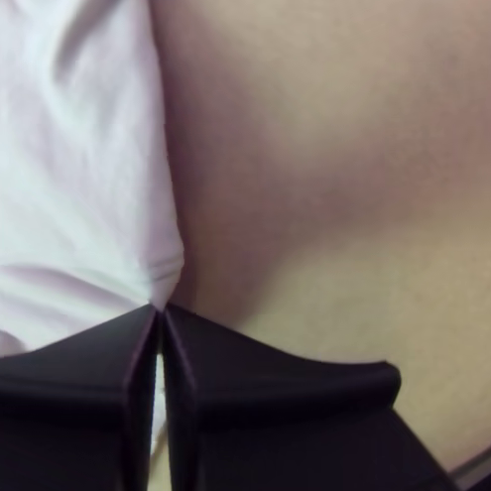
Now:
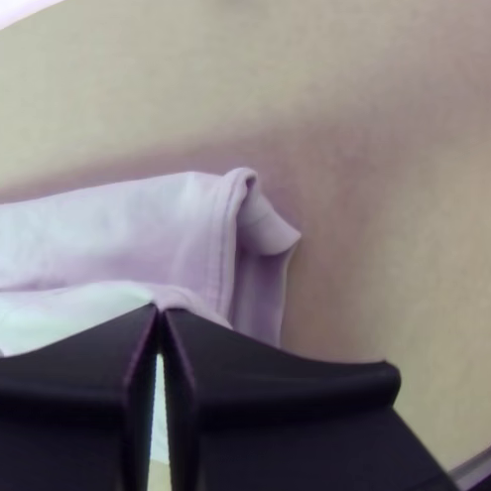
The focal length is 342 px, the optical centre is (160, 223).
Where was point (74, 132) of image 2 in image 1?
out of view
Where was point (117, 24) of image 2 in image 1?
out of view
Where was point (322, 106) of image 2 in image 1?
out of view
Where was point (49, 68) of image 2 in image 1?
out of view
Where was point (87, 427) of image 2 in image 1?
on the gripper
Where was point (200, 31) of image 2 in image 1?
out of view
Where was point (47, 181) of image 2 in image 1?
out of view
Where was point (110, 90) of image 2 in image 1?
out of view
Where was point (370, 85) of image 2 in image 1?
out of view
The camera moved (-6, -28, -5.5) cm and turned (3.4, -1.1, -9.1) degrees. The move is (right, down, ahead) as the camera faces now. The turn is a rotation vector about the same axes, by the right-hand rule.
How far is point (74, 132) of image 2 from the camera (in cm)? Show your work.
Same point in image 1: out of view, so can't triangulate
Estimated depth ~ 20.8 cm
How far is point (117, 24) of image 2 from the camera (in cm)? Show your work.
Same point in image 1: out of view, so can't triangulate
Estimated depth ~ 18.8 cm
